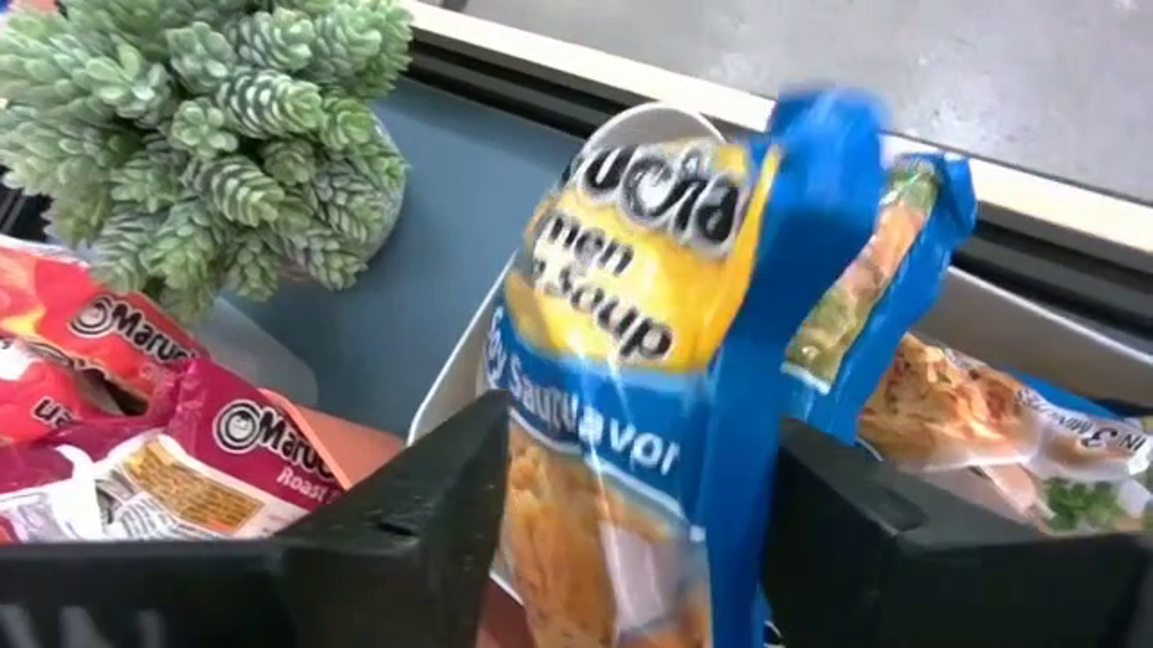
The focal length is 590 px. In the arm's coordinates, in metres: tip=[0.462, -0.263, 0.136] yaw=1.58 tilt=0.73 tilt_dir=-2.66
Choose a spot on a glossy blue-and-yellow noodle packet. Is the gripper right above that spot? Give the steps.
Glossy blue-and-yellow noodle packet: at (667, 377)
Going straight down, the gripper lands at: (629, 420)
Error right in the picture ≈ 0.014 m
Error up in the picture ≈ 0.003 m
Picture right, in the arm's axes = (cos(yaw), sin(yaw)) = (cos(1.58), sin(1.58)) = (-0.009, 1.000)
Picture up, in the arm's axes = (-sin(yaw), cos(yaw)) = (-1.000, -0.009)
Move = error right · picture right + error up · picture up = 0.014 · (-0.009, 1.000) + 0.003 · (-1.000, -0.009) = (-0.003, 0.014) m
New position = tip + move = (0.462, -0.263) + (-0.003, 0.014) = (0.459, -0.249) m
Length of the move = √((-0.003)² + 0.014²) = 0.014 m
Lined up (within 0.02 m)? 0.014 < 0.02, so yes
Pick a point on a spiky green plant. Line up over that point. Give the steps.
Spiky green plant: at (215, 125)
Going straight down, the gripper lands at: (629, 420)
Error right in the picture ≈ -0.127 m
Error up in the picture ≈ 0.094 m
Picture right, in the arm's axes = (cos(yaw), sin(yaw)) = (cos(1.58), sin(1.58)) = (-0.009, 1.000)
Picture up, in the arm's axes = (-sin(yaw), cos(yaw)) = (-1.000, -0.009)
Move = error right · picture right + error up · picture up = -0.127 · (-0.009, 1.000) + 0.094 · (-1.000, -0.009) = (-0.093, -0.128) m
New position = tip + move = (0.462, -0.263) + (-0.093, -0.128) = (0.369, -0.391) m
Length of the move = √((-0.093)² + (-0.128)²) = 0.158 m
Lined up to begin with (within 0.02 m)? 0.158 ≥ 0.02, so no
